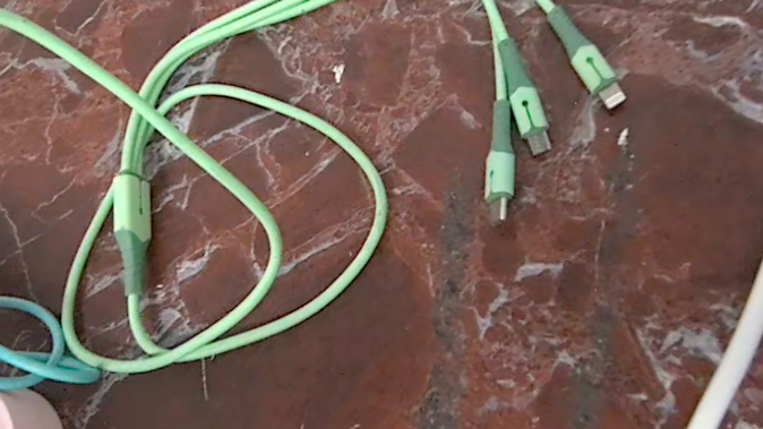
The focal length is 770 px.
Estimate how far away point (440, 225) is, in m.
0.254
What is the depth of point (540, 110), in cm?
25.1
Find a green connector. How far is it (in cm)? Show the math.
Position in the image: (584, 54)
Edges: (552, 8), (618, 106)
Size in the image = sqrt((618 - 552)**2 + (106 - 8)**2) = 118 px
Real size ~ 3.9 cm
Distance = focal length * real size / size in the image = 770 * 3.9 / 118 = 25.4 cm
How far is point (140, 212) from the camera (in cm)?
27.5
